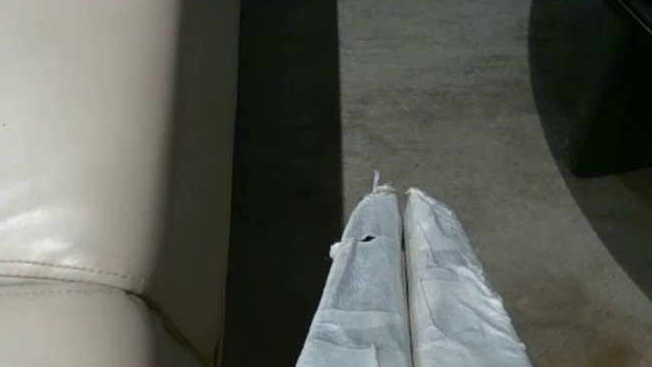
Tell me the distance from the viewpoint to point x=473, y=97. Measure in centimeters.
91.0 centimeters
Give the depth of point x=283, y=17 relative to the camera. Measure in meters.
1.002 meters
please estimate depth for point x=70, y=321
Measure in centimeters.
32.2 centimeters
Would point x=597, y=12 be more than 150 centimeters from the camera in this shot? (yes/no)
No
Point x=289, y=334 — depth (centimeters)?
74.8 centimeters
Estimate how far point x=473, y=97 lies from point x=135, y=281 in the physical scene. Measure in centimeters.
66.9 centimeters
